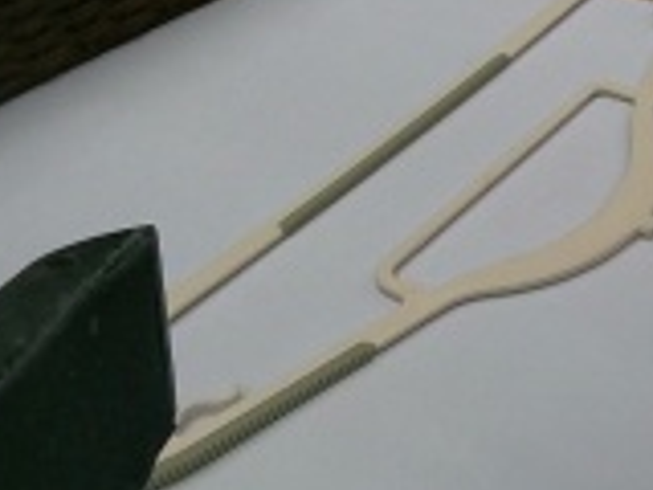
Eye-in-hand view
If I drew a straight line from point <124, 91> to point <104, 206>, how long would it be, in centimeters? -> ~10.0 cm
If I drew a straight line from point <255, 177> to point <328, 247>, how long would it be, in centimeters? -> ~6.3 cm
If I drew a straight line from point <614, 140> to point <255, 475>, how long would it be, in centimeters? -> ~19.9 cm
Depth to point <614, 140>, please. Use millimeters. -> ~358 mm
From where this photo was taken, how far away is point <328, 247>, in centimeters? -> ~34.5 cm
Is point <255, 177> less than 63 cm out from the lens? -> yes
